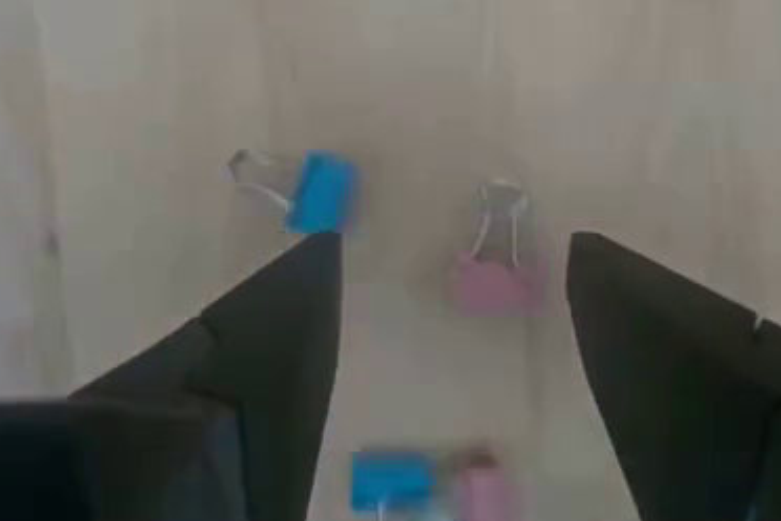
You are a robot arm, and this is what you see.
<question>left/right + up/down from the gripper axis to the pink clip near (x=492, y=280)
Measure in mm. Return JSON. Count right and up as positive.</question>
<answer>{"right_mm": 7, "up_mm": -13}</answer>
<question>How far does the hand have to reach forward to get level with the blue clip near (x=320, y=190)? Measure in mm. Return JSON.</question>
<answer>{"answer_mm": 27}</answer>
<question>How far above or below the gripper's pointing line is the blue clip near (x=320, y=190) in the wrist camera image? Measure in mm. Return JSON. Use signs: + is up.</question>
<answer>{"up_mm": 4}</answer>
